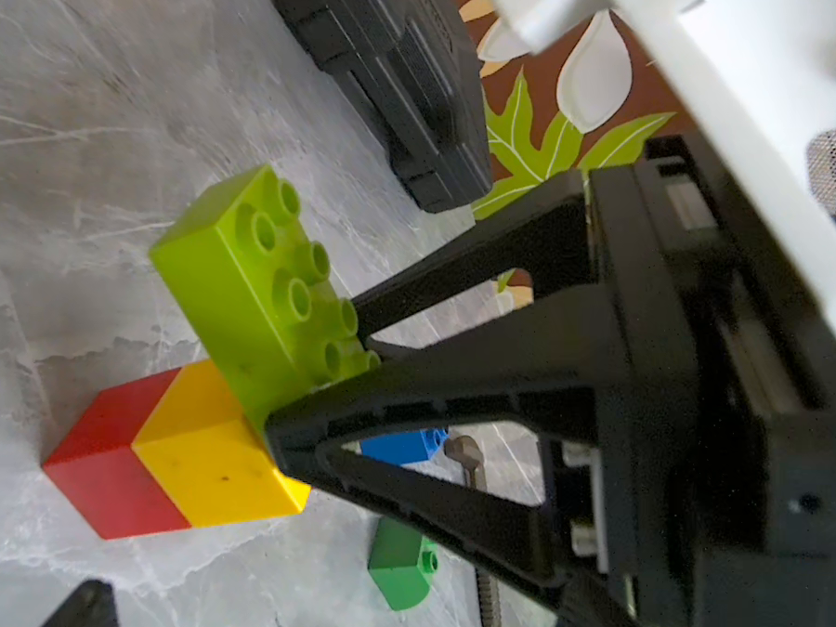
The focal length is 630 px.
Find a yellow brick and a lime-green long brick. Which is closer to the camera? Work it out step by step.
Yellow brick: pixel (202, 449), depth ≈ 15.8 cm
Lime-green long brick: pixel (239, 263), depth ≈ 12.7 cm
Comparison: 12.7 < 15.8
Closer: lime-green long brick
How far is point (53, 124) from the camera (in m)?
0.223
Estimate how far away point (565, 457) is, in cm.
10.6
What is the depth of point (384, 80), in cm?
43.3
